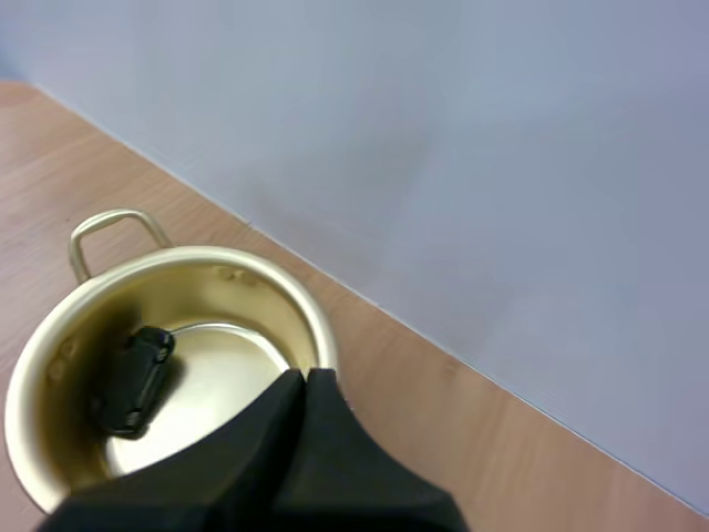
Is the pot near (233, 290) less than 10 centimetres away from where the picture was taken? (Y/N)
N
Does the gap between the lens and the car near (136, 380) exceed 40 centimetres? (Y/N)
N
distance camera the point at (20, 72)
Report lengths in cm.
Roughly 44.9 centimetres from the viewpoint.
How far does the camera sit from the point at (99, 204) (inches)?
14.5 inches.
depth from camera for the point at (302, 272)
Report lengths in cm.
I'd estimate 35.6 centimetres.
